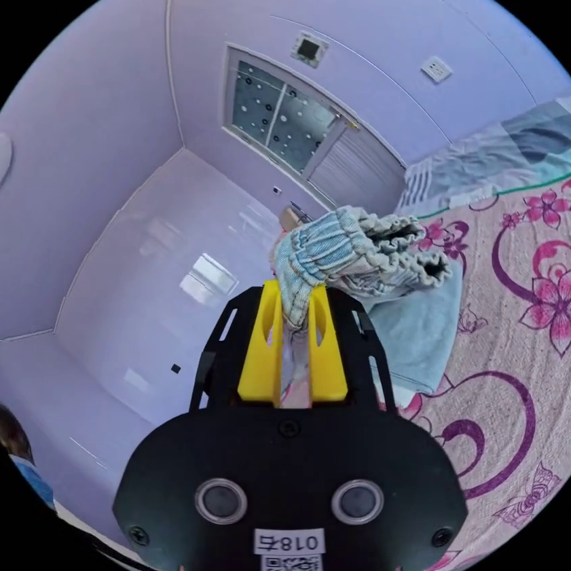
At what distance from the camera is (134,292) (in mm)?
1975

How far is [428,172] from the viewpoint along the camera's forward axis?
62.2 cm

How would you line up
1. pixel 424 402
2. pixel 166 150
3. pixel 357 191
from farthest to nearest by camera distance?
pixel 166 150, pixel 357 191, pixel 424 402

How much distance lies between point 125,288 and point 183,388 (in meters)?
1.481

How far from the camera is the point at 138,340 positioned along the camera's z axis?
6.395ft

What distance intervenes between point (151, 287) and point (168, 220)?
2.803 ft

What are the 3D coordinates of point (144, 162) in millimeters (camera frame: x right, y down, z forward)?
(-1810, -1537, 1739)

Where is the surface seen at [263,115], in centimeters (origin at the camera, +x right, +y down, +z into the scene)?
(-19.9, -136.6, 116.5)

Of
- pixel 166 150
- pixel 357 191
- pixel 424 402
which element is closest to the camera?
pixel 424 402

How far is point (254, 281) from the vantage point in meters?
2.369

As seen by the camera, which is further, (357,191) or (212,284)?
(212,284)

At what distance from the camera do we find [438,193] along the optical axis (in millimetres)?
504

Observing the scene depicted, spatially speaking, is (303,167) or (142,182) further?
(142,182)

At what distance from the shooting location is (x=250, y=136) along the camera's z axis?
1.458 m

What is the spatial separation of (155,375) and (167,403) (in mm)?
426

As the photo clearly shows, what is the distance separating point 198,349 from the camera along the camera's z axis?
2.168 m

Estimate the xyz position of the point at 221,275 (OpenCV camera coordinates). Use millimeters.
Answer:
(-785, -124, 2265)

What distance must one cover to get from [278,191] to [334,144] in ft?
3.137

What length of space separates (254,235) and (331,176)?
4.160ft

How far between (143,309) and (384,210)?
9.202 feet

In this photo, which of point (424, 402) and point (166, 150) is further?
point (166, 150)

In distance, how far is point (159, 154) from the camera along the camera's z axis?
182.8 cm

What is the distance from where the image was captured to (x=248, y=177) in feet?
6.631
